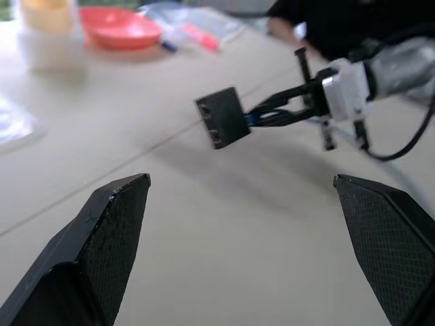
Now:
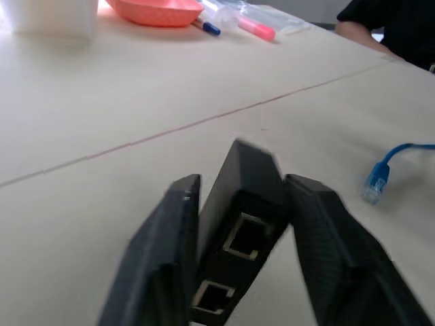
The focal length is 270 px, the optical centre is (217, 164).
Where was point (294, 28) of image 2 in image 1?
[233, 34]
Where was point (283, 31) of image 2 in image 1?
[224, 39]
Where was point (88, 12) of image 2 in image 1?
[81, 50]
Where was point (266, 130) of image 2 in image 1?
hidden
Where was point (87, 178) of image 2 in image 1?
hidden
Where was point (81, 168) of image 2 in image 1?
hidden
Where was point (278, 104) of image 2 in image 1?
hidden
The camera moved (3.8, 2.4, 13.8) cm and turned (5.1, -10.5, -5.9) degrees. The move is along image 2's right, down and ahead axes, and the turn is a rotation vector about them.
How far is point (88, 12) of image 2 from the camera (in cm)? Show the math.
In image 1: (81, 50)
Lens distortion: small
Corrected for the turn = (81, 50) rotated by (-5.1, 10.5, 5.9) degrees = (151, 74)
Shift in x = 151 − 88 = 63 px
Pixels from centre = 151 − 217 = -66 px
Depth = (focal length × move right − pixels from centre × move ahead) ÷ shift = (270 × 3.8 − (-66) × 13.8) ÷ 63 = (1026 − (-910.8)) ÷ 63 = 1936.8 ÷ 63 = 30.7 cm
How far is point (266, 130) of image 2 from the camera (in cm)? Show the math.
In image 1: hidden, so can't triangulate
Depth by eye ≈ 24.1 cm
